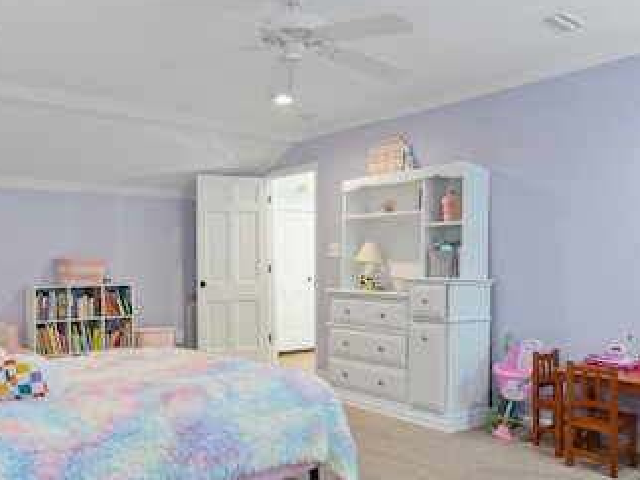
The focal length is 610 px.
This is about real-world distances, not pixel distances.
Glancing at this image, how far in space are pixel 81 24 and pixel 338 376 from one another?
310cm

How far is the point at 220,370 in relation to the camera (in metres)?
2.93

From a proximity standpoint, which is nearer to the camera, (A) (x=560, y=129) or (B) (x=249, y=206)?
(A) (x=560, y=129)

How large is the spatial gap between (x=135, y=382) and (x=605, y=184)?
294cm

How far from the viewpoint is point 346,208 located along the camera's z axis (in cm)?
511

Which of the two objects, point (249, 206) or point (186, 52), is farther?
point (249, 206)

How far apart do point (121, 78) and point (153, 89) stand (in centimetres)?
31

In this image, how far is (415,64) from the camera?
3.92 meters

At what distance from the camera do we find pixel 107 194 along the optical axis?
19.6ft

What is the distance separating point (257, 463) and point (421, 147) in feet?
9.90

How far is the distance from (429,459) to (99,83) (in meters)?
3.23

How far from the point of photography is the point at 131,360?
3.24m

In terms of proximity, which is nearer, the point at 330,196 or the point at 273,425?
the point at 273,425

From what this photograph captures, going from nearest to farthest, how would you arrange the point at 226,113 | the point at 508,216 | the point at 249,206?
the point at 508,216 → the point at 226,113 → the point at 249,206

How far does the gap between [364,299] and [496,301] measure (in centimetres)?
97

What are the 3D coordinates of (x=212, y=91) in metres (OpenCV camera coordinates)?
(-0.78, -1.06, 4.41)

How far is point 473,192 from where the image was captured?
4.24 metres

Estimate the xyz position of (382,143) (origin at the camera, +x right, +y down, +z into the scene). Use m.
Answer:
(0.50, -0.78, 4.99)

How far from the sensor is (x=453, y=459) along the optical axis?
3.44 metres

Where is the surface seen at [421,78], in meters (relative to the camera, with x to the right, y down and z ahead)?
(0.69, -1.10, 4.22)

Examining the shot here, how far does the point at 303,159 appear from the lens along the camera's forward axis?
590cm

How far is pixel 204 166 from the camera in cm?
600

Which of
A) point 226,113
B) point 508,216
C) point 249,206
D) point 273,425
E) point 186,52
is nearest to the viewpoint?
point 273,425
